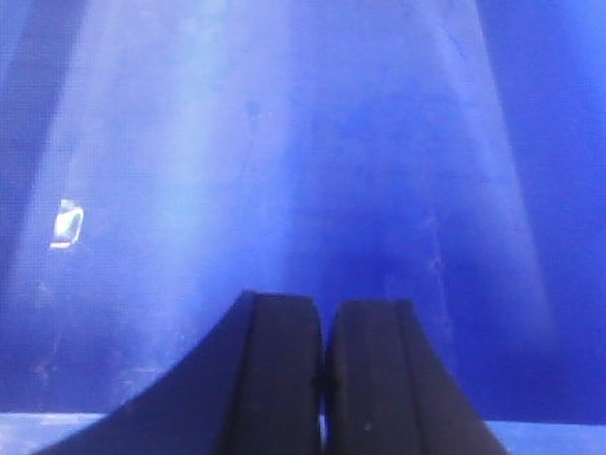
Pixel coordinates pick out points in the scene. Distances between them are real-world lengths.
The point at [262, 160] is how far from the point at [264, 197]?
Looks like 2.6 cm.
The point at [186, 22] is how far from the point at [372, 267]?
Looks like 21.0 cm.
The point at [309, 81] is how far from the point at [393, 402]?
Looks like 36.6 cm.
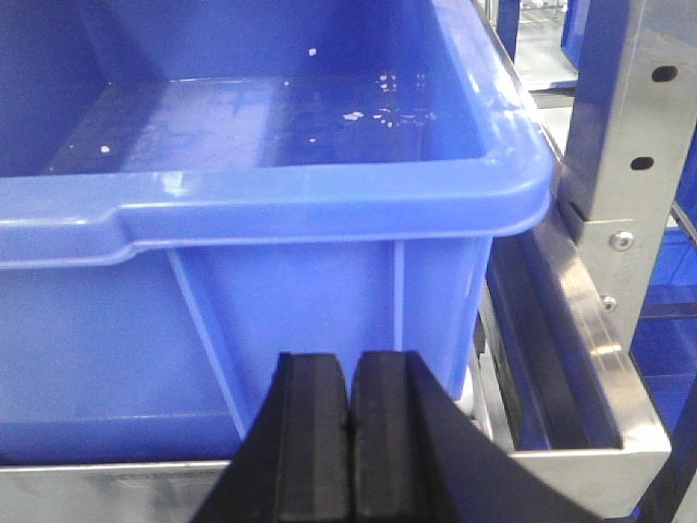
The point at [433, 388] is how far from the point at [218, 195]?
Looks like 8.0 cm.
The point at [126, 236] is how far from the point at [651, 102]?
Looks like 26.9 cm.
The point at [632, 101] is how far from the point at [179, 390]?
Looks like 26.4 cm.
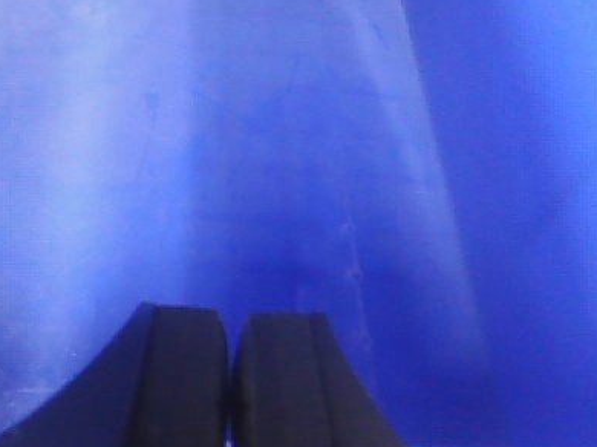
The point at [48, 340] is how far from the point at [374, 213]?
Looks like 17.5 cm.
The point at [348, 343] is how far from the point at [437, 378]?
Looks like 4.2 cm.
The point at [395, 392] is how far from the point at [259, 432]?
Looks like 27.4 cm.
